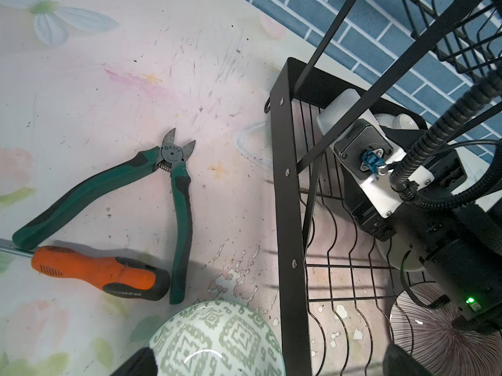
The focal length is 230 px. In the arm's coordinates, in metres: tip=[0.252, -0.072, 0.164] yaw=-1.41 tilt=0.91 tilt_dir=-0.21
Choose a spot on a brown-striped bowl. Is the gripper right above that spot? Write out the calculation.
Brown-striped bowl: pixel (442, 351)
Going straight down, the gripper lands at: (197, 334)
Offset right in the image ≈ 0.298 m
Offset up in the image ≈ -0.027 m
Image right, in the arm's axes = (cos(yaw), sin(yaw)) = (cos(-1.41), sin(-1.41)) = (0.160, -0.987)
Image up, in the arm's axes = (-sin(yaw), cos(yaw)) = (0.987, 0.160)
Move = offset right · image right + offset up · image up = 0.298 · (0.160, -0.987) + (-0.027) · (0.987, 0.160) = (0.021, -0.298) m
Target = tip + move = (0.252, -0.072) + (0.021, -0.298) = (0.273, -0.370) m
Distance to move = √(0.021² + (-0.298)²) = 0.299 m
Lined up (within 0.02 m)? 0.299 ≥ 0.02, so no
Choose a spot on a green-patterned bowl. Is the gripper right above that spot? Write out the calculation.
Green-patterned bowl: pixel (220, 357)
Going straight down, the gripper lands at: (197, 334)
Offset right in the image ≈ 0.025 m
Offset up in the image ≈ -0.020 m
Image right, in the arm's axes = (cos(yaw), sin(yaw)) = (cos(-1.41), sin(-1.41)) = (0.160, -0.987)
Image up, in the arm's axes = (-sin(yaw), cos(yaw)) = (0.987, 0.160)
Move = offset right · image right + offset up · image up = 0.025 · (0.160, -0.987) + (-0.020) · (0.987, 0.160) = (-0.016, -0.028) m
Target = tip + move = (0.252, -0.072) + (-0.016, -0.028) = (0.236, -0.100) m
Distance to move = √((-0.016)² + (-0.028)²) = 0.032 m
Lined up (within 0.02 m)? 0.032 ≥ 0.02, so no
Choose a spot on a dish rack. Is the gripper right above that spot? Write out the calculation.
Dish rack: pixel (288, 246)
Going straight down, the gripper lands at: (197, 334)
Offset right in the image ≈ 0.076 m
Offset up in the image ≈ 0.077 m
Image right, in the arm's axes = (cos(yaw), sin(yaw)) = (cos(-1.41), sin(-1.41)) = (0.160, -0.987)
Image up, in the arm's axes = (-sin(yaw), cos(yaw)) = (0.987, 0.160)
Move = offset right · image right + offset up · image up = 0.076 · (0.160, -0.987) + 0.077 · (0.987, 0.160) = (0.088, -0.063) m
Target = tip + move = (0.252, -0.072) + (0.088, -0.063) = (0.340, -0.135) m
Distance to move = √(0.088² + (-0.063)²) = 0.108 m
Lined up (within 0.02 m)? 0.108 ≥ 0.02, so no
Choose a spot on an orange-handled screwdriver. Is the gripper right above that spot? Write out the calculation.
Orange-handled screwdriver: pixel (95, 269)
Going straight down, the gripper lands at: (197, 334)
Offset right in the image ≈ -0.087 m
Offset up in the image ≈ 0.049 m
Image right, in the arm's axes = (cos(yaw), sin(yaw)) = (cos(-1.41), sin(-1.41)) = (0.160, -0.987)
Image up, in the arm's axes = (-sin(yaw), cos(yaw)) = (0.987, 0.160)
Move = offset right · image right + offset up · image up = -0.087 · (0.160, -0.987) + 0.049 · (0.987, 0.160) = (0.034, 0.094) m
Target = tip + move = (0.252, -0.072) + (0.034, 0.094) = (0.286, 0.022) m
Distance to move = √(0.034² + 0.094²) = 0.100 m
Lined up (within 0.02 m)? 0.100 ≥ 0.02, so no
